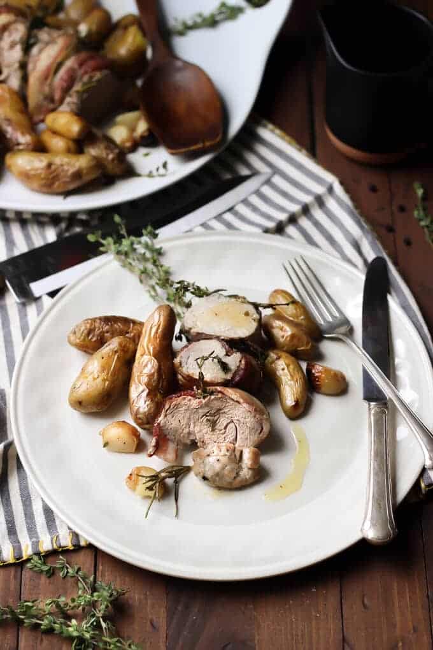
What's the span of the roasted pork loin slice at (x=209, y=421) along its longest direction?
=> Approximately 7.2 centimetres
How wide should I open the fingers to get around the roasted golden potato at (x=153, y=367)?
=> Approximately 2.5 centimetres
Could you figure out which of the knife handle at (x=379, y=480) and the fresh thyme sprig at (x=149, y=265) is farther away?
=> The fresh thyme sprig
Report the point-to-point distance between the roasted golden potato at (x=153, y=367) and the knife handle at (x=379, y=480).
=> Approximately 15.9 centimetres
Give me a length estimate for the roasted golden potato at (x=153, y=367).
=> Approximately 7.9 centimetres
